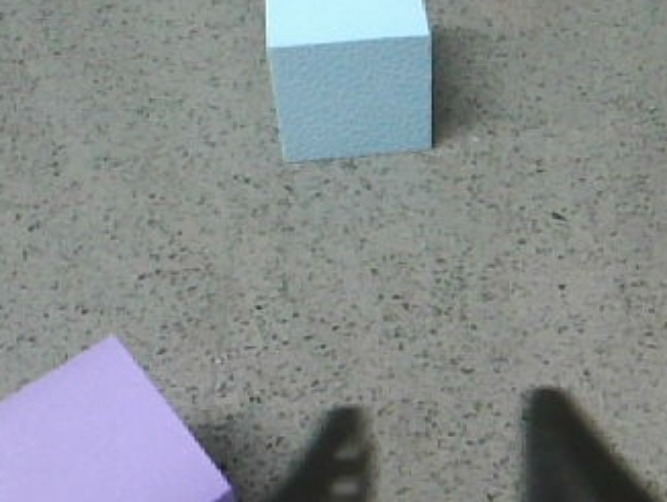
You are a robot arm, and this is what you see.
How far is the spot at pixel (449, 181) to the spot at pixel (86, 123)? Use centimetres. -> 15.4
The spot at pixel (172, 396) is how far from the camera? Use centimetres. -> 34.1
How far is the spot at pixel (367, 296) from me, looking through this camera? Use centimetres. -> 36.1
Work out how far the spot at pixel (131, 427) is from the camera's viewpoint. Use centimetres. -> 26.5
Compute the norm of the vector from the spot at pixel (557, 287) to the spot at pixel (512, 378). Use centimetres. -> 4.2
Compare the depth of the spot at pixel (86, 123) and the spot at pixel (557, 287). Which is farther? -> spot at pixel (86, 123)
